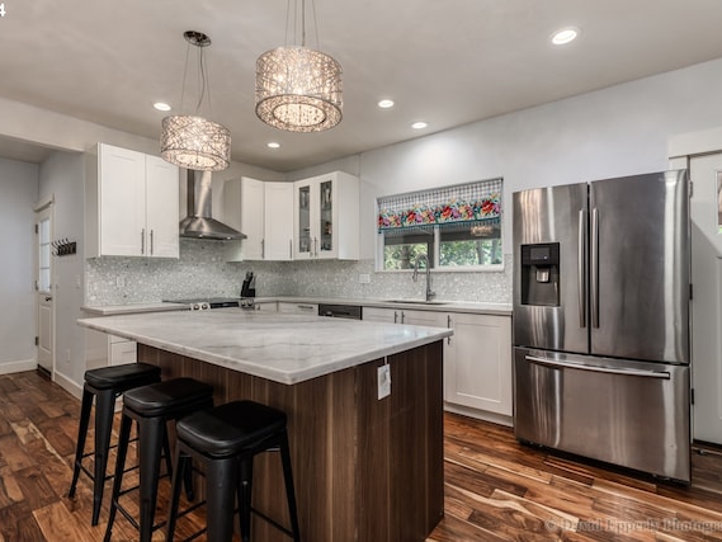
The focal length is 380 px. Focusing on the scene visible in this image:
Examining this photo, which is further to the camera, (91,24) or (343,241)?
(343,241)

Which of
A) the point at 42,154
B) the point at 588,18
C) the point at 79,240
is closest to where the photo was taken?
the point at 588,18

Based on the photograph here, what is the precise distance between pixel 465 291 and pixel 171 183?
125 inches

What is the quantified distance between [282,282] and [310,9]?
3.81m

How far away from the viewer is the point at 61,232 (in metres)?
4.11

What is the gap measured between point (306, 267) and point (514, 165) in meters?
2.92

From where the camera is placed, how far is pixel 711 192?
268 centimetres

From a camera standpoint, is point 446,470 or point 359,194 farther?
point 359,194

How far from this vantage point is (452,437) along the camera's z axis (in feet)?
9.44

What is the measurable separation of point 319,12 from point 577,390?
2760 mm

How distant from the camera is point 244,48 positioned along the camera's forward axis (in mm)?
2472

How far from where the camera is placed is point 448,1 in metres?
2.07

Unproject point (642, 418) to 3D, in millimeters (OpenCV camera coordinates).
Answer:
(1657, 866, 2278)

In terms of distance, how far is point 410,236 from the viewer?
4324mm

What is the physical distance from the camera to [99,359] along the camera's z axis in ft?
11.2

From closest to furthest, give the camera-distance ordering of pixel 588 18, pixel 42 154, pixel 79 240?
pixel 588 18 → pixel 79 240 → pixel 42 154

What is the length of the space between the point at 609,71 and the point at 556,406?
239 cm

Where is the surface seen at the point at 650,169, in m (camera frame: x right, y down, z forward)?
(2.13, -0.75, 2.85)

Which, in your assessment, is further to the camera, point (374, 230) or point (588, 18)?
point (374, 230)

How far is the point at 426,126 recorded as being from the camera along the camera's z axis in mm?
3768

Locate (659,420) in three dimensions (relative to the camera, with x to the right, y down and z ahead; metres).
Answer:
(1.72, 0.86, 2.23)

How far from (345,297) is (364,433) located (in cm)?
334

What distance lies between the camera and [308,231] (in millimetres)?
4723
